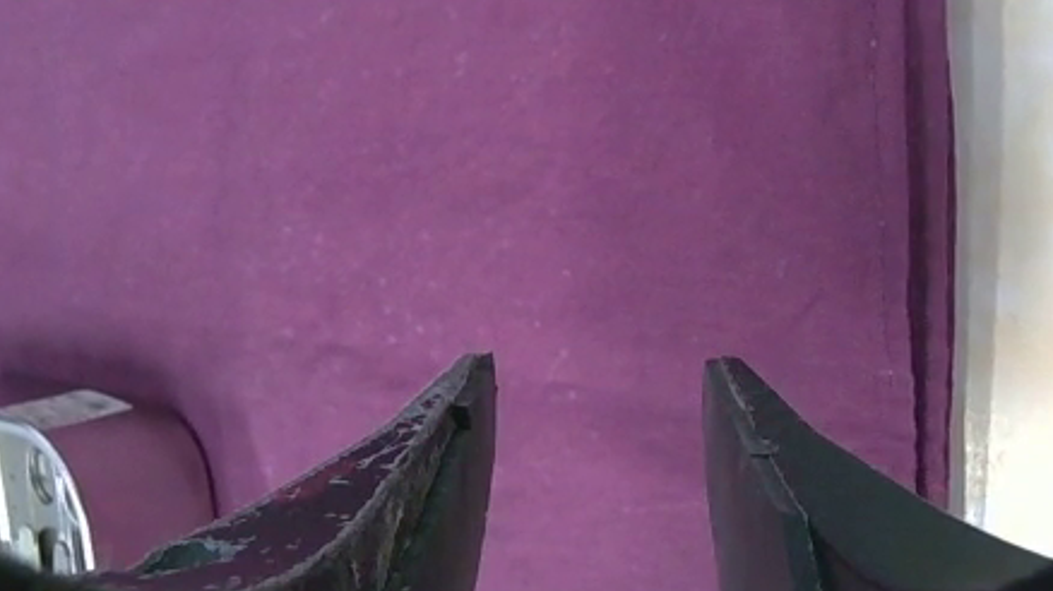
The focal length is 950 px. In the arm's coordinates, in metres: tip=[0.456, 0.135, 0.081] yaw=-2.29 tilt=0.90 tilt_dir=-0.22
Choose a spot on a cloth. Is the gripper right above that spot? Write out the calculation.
Cloth: at (344, 22)
Spot straight below the gripper: (744, 312)
Gap right in the image ~ -0.110 m
Gap up in the image ~ 0.065 m
Image right, in the arm's axes = (cos(yaw), sin(yaw)) = (cos(-2.29), sin(-2.29)) = (-0.659, -0.752)
Image up, in the arm's axes = (-sin(yaw), cos(yaw)) = (0.752, -0.659)
Move = gap right * image right + gap up * image up = -0.110 * (-0.659, -0.752) + 0.065 * (0.752, -0.659) = (0.121, 0.040) m
New position = tip + move = (0.456, 0.135) + (0.121, 0.040) = (0.577, 0.175) m
Distance to move = sqrt(0.121**2 + 0.040**2) = 0.127 m
Lined up (within 0.02 m)? 0.127 >= 0.02, so no
